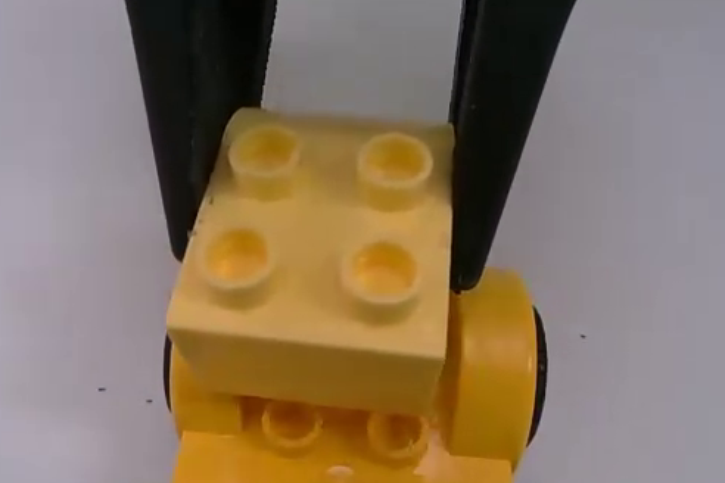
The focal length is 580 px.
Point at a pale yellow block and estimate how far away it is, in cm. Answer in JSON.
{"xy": [310, 299], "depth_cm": 6.7}
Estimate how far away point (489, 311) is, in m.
0.089
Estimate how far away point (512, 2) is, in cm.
6.0
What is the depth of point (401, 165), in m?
0.074
